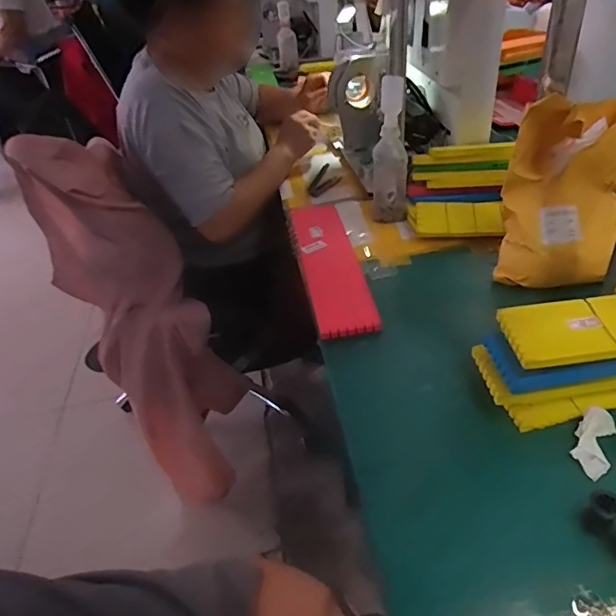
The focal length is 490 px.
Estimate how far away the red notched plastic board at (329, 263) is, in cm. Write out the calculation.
Opposite edges: (315, 206), (352, 336)
True span ≈ 20.8 cm
Apparent span = √((352 − 315)² + (336 − 206)²) = 135 px
Distance from the camera = focal length × true span ÷ apparent span = 490 × 20.8 ÷ 135 = 75.5 cm
